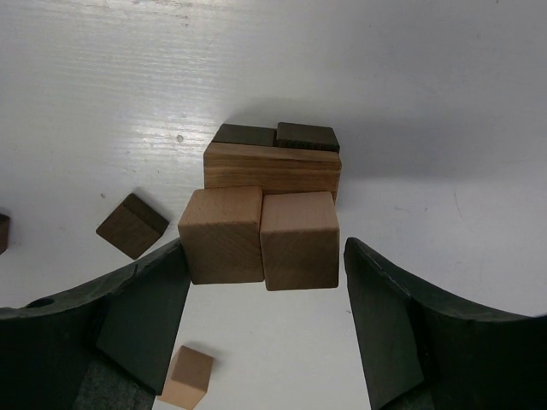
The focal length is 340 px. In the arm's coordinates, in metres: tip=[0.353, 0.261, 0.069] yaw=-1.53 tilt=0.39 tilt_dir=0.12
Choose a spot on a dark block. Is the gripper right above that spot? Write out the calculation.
Dark block: pixel (293, 136)
Where the gripper would land: (268, 244)
Error right in the picture ~ 0.011 m
Error up in the picture ~ 0.040 m
Picture right, in the arm's axes = (cos(yaw), sin(yaw)) = (cos(-1.53), sin(-1.53)) = (0.041, -0.999)
Picture up, in the arm's axes = (-sin(yaw), cos(yaw)) = (0.999, 0.041)
Move = error right * picture right + error up * picture up = 0.011 * (0.041, -0.999) + 0.040 * (0.999, 0.041) = (0.040, -0.009) m
Goal = tip + move = (0.353, 0.261) + (0.040, -0.009) = (0.393, 0.252) m
Length of the move = sqrt(0.040**2 + (-0.009)**2) = 0.041 m
Lined up (within 0.02 m)? 0.041 >= 0.02, so no
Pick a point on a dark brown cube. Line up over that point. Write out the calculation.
Dark brown cube: pixel (133, 226)
Where the gripper would land: (268, 244)
Error right in the picture ~ -0.082 m
Error up in the picture ~ -0.018 m, after correcting for the viewing angle (in raw pixels, the point is above the landing spot)
Picture right, in the arm's axes = (cos(yaw), sin(yaw)) = (cos(-1.53), sin(-1.53)) = (0.041, -0.999)
Picture up, in the arm's axes = (-sin(yaw), cos(yaw)) = (0.999, 0.041)
Move = error right * picture right + error up * picture up = -0.082 * (0.041, -0.999) + (-0.018) * (0.999, 0.041) = (-0.021, 0.081) m
Goal = tip + move = (0.353, 0.261) + (-0.021, 0.081) = (0.332, 0.342) m
Length of the move = sqrt((-0.021)**2 + 0.081**2) = 0.084 m
Lined up before moving (within 0.02 m)? 0.084 >= 0.02, so no
